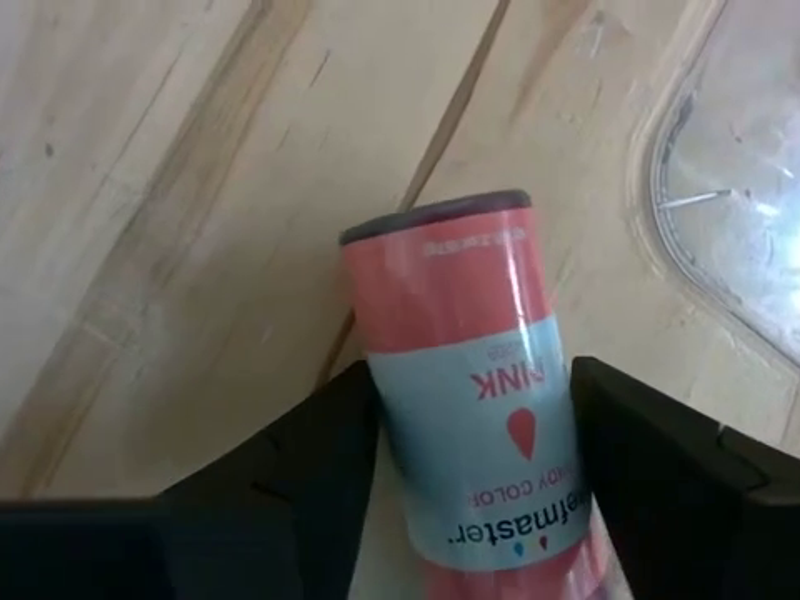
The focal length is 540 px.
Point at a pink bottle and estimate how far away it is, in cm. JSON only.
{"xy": [472, 375], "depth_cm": 8.6}
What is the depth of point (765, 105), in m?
0.144
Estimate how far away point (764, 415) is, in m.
0.142
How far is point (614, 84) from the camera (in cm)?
12.9
